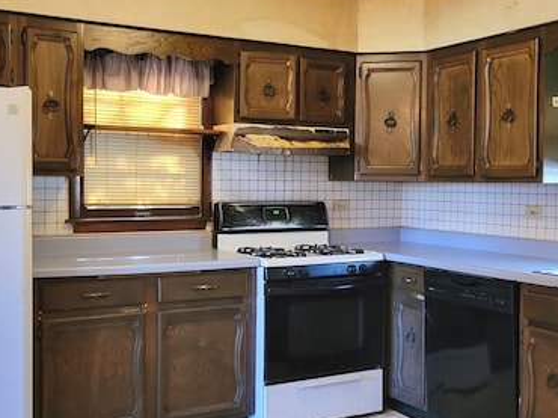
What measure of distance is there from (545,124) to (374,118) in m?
1.07

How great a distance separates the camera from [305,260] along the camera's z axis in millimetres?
3804

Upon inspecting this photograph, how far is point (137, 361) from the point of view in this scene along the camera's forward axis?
11.4 ft

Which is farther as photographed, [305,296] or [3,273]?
[305,296]

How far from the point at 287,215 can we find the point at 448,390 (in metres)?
1.38

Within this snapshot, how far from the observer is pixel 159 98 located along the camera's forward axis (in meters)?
4.05

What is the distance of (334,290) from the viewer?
3884mm

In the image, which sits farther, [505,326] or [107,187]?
[107,187]

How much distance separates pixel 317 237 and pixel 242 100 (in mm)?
1007

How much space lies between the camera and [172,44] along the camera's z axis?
379cm

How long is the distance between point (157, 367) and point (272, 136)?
1.38m

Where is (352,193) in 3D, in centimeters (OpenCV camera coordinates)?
(48, -10, 471)

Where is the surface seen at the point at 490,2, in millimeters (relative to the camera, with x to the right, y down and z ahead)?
(1129, -1100, 3814)

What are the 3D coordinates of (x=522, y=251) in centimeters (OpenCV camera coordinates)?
(136, 24, 400)

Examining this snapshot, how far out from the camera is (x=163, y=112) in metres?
4.08

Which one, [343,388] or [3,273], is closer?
[3,273]

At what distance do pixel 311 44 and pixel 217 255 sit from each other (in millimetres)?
1350

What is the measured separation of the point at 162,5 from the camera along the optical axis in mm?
3739

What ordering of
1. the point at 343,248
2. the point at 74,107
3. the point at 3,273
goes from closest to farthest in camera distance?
the point at 3,273 < the point at 74,107 < the point at 343,248

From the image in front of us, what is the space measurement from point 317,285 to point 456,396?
0.90 meters

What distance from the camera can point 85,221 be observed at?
12.6ft

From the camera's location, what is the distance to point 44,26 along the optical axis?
3.44 m

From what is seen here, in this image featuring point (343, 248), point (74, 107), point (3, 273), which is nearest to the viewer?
point (3, 273)
